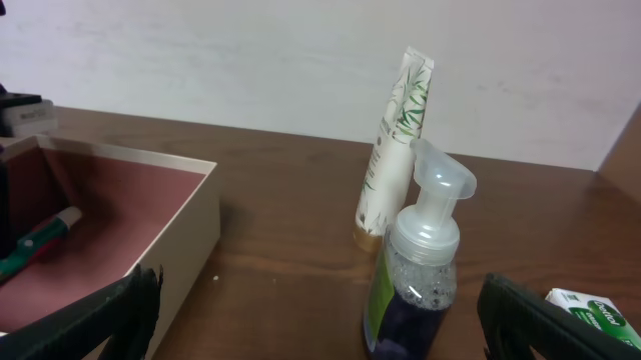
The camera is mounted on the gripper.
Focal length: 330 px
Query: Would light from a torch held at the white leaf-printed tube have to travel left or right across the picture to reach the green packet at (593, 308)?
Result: Right.
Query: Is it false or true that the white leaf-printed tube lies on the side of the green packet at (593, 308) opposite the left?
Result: False.
